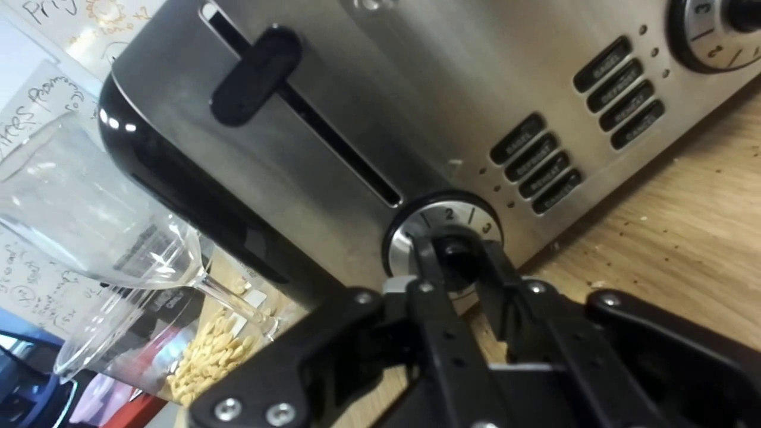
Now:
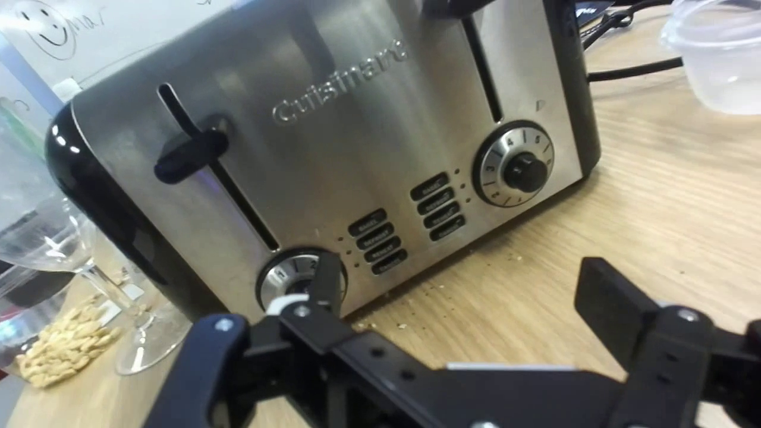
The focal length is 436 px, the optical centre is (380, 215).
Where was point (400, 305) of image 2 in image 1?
[582, 255]
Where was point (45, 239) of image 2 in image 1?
[154, 257]
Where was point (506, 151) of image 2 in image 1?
out of view
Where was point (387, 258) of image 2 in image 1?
[552, 187]
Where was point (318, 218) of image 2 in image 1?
[447, 147]
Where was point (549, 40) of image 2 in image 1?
out of view
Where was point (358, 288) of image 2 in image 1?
[517, 237]
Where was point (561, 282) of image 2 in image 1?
out of view
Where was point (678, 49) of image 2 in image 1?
out of view
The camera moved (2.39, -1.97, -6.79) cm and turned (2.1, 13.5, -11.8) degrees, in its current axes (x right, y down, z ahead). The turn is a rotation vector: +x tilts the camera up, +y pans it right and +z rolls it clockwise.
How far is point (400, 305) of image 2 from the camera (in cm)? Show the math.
Match in image 1: (582, 255)
Lens distortion: small
Corrected for the turn = (582, 255) rotated by (-2.1, -13.5, 11.8) degrees = (456, 295)
Shift in x = 456 - 400 = 56 px
Pixels from centre = 456 - 380 = 76 px
Depth = (focal length * move right - pixels from centre * move ahead) / shift = (436 * 2.39 - 76 * (-6.79)) / 56 = (1042.04 - (-516.04)) / 56 = 1558.08 / 56 = 27.8 cm
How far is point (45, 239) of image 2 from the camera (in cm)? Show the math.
Match in image 1: (154, 257)
Lens distortion: small
Corrected for the turn = (154, 257) rotated by (-2.1, -13.5, 11.8) degrees = (-5, 214)
Shift in x = -5 - 45 = -50 px
Pixels from centre = -5 - 380 = -385 px
Depth = (focal length * move right - pixels from centre * move ahead) / shift = (436 * 2.39 - (-385) * (-6.79)) / (-50) = (1042.04 - 2614.15) / (-50) = -1572.11 / (-50) = 31.4 cm
